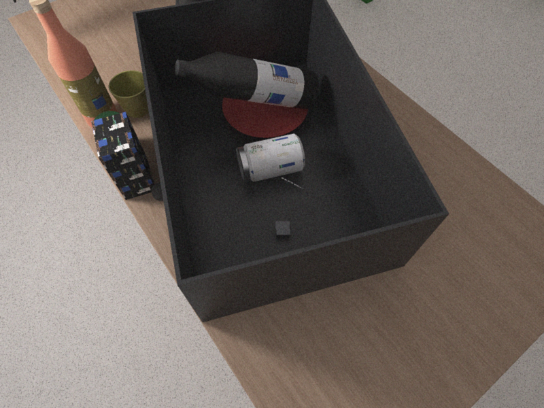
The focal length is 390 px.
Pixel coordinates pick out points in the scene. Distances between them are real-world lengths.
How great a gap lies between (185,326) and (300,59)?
98.2 centimetres

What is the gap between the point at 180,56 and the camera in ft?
2.974

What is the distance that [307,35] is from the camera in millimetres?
955

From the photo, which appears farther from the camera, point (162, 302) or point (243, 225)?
point (162, 302)

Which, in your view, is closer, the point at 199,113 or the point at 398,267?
the point at 398,267

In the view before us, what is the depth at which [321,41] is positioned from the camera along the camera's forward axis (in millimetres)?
882

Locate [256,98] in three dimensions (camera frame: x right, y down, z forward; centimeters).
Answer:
(-3.3, -22.7, 82.7)

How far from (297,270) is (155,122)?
0.351 m

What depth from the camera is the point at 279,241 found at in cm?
77.8

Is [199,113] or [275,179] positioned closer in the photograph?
[275,179]

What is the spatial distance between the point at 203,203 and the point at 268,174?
153mm

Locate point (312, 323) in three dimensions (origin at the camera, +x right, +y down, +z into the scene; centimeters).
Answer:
(7.4, 21.7, 70.1)

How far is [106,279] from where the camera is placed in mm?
1474

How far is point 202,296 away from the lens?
0.575 metres

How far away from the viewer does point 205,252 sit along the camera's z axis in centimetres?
76.5

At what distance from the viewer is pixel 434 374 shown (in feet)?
2.167

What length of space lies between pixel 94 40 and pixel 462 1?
7.300 ft
